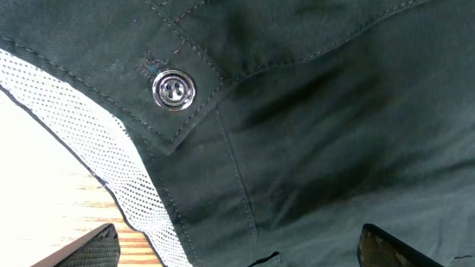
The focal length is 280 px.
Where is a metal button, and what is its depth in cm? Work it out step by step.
Location: (174, 90)
Endpoints: (152, 90), (195, 90)
Span in pixels = 195 - 152 = 43 px
True span: about 1.6 cm
Distance from the camera = focal length * true span / span in pixels = 280 * 1.6 / 43 = 10.4 cm
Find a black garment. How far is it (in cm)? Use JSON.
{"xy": [345, 129], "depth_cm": 14.7}
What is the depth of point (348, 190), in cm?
16.6
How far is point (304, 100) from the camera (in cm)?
13.2
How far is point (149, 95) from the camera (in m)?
0.108
